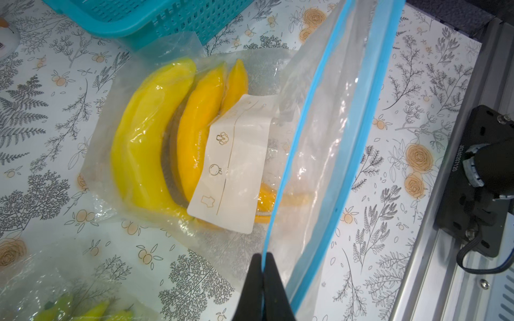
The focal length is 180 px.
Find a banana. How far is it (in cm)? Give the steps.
Position in the image: (156, 99)
Edge pixels: (149, 209), (155, 71)
Apparent span = √((155 − 149)² + (209 − 71)²) = 138 px
Physical span ≈ 11.4 cm
Distance = focal length × physical span ÷ apparent span = 180 × 11.4 ÷ 138 = 14.9 cm
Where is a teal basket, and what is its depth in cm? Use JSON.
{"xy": [134, 21], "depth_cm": 15.6}
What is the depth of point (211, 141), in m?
0.149
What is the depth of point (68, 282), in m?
0.189
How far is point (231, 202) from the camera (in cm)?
14.0
